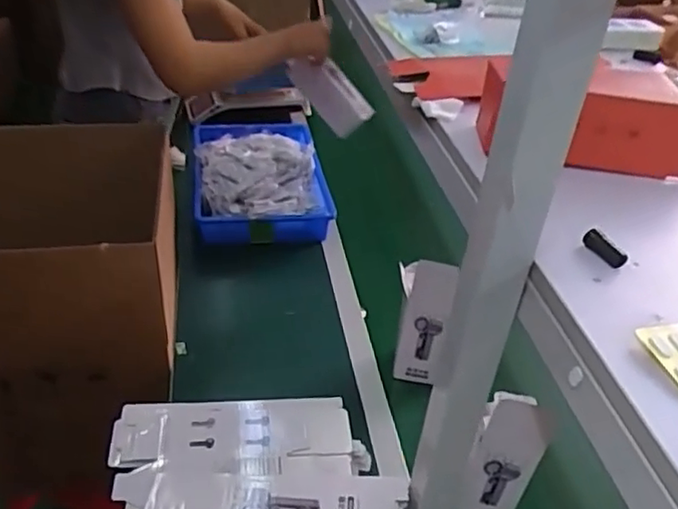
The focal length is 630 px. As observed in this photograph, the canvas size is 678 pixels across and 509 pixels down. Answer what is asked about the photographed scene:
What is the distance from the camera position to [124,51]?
111.3 cm

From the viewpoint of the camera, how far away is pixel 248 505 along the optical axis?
709 millimetres

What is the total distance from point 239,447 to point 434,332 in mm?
349

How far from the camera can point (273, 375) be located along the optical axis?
55.05 inches

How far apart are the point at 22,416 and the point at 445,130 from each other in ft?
2.534

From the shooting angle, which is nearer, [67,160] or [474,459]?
[474,459]

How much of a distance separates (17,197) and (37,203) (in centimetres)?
4.0

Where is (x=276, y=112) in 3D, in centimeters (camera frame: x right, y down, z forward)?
(-17.2, -39.0, 171.8)

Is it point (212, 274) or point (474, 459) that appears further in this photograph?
point (212, 274)

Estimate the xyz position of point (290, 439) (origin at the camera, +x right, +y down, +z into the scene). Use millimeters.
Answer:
(-63, 239, 805)

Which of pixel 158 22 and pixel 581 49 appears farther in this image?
pixel 158 22

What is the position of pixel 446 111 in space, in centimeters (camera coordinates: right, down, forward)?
(12.6, -16.9, 75.0)

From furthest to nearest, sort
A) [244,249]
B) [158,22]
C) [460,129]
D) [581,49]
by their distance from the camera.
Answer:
[244,249], [158,22], [460,129], [581,49]

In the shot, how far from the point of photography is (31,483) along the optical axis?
0.986 metres

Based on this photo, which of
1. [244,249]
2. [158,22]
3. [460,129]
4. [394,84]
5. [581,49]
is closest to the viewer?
[581,49]

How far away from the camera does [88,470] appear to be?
997mm

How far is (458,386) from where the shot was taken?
2.154 feet

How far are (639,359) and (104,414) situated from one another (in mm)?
813

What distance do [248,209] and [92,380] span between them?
0.487 metres

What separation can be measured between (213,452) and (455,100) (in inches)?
20.78

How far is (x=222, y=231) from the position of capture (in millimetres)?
1270

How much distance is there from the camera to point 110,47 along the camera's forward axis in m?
1.119

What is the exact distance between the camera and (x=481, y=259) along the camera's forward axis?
519mm
